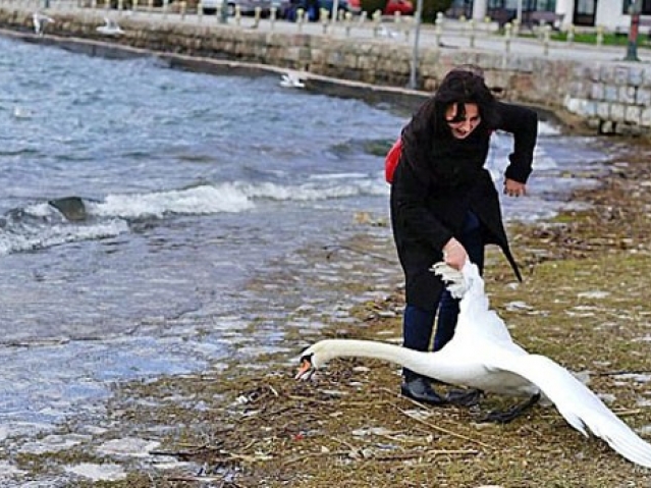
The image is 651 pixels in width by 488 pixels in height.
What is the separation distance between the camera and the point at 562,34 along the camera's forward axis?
4082 cm

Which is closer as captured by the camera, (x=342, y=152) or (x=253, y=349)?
(x=253, y=349)

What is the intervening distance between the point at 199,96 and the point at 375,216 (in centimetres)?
1715

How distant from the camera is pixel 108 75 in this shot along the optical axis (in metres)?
35.0

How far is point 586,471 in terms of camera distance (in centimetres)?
503

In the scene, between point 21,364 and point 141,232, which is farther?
point 141,232

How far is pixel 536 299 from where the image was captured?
863 cm

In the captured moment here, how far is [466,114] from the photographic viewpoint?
557cm

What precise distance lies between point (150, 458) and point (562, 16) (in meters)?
41.2

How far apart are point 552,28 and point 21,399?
1592 inches

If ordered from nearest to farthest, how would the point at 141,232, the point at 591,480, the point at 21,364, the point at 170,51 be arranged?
the point at 591,480
the point at 21,364
the point at 141,232
the point at 170,51

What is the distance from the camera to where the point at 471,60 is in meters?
29.3

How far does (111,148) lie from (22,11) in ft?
108

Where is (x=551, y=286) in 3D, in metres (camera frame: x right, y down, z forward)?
(1.47, 0.28, 9.11)

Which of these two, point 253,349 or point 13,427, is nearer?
point 13,427

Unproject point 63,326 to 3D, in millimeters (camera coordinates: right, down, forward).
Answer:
(-1535, 484, 8208)

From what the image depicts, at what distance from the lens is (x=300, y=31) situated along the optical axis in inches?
1453

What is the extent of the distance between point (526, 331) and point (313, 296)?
7.01 feet

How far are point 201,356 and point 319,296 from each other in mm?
2045

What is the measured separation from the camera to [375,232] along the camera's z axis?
490 inches

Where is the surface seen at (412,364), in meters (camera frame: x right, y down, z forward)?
(0.35, 0.49, 5.70)

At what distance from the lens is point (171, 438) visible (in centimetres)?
575

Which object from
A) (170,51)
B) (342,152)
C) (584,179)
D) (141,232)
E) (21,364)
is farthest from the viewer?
(170,51)
